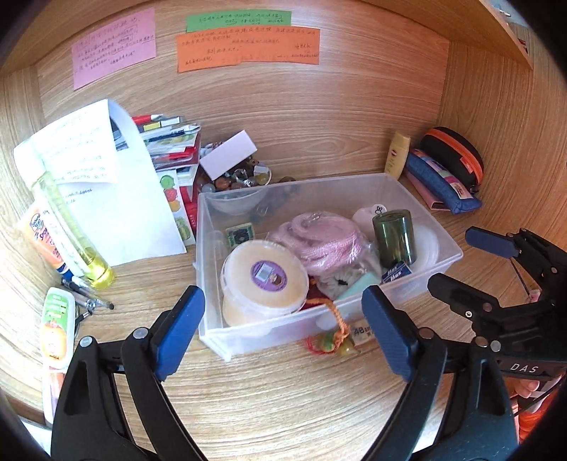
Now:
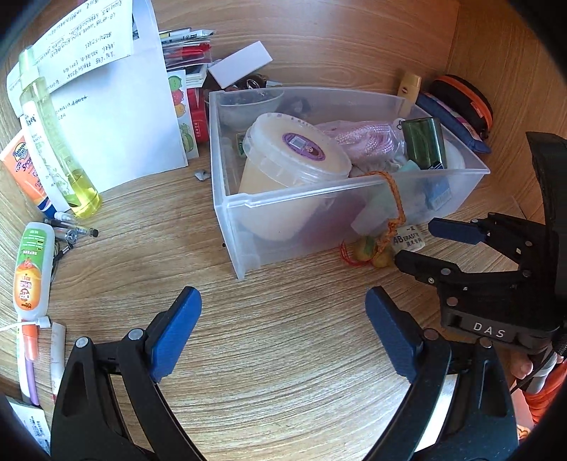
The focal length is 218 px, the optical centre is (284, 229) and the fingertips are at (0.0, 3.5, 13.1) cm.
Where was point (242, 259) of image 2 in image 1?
[227, 351]
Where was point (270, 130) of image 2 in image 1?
[240, 266]
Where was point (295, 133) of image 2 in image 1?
[263, 260]
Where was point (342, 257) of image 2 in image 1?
[307, 347]
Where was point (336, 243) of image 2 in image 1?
[303, 336]
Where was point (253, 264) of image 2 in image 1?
[237, 350]
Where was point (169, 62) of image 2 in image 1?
[158, 165]
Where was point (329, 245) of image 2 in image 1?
[297, 338]
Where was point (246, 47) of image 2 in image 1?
[233, 137]
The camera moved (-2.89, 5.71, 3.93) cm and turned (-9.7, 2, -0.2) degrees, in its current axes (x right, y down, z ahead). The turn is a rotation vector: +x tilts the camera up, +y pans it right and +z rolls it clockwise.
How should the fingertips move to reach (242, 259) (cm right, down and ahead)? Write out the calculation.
Same point in image 1: (227, 351)
Lens distortion: too large to triangulate
Depth by eye ≈ 13.4 cm
Right of the camera = (x - centre x) × depth / focal length = (242 - 284) × 13.4 / 218 = -2.6 cm
Down from the camera = (y - centre y) × depth / focal length = (259 - 229) × 13.4 / 218 = 1.8 cm
Offset = (right, down, depth) - fingertips = (-2.6, 1.8, 13.4) - (0.0, 3.5, 13.1) = (-2.6, -1.7, 0.3) cm
Would closing now pinch that exact spot? maybe
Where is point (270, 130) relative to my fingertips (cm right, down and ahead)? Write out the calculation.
Same point in image 1: (240, 266)
Lens distortion: small
Without the rotation = (240, 266) rotated by (9.7, -2, 0.2) degrees = (233, 229)
Shift in y = 229 - 130 = 99 px
Pixels from centre = 229 - 229 = 0 px
Depth = (focal length × move down - pixels from centre × move ahead) / shift = (218 × 5.71 - 0 × 3.93) / 99 = (1244.78 - 0) / 99 = 1244.78 / 99 = 12.6 cm
Right of the camera ≈ -0.9 cm
Down from the camera ≈ -6.1 cm
Offset = (right, down, depth) - fingertips = (-0.9, -6.1, 12.6) - (0.0, 3.5, 13.1) = (-0.9, -9.6, -0.5) cm
Would closing now pinch that exact spot? no
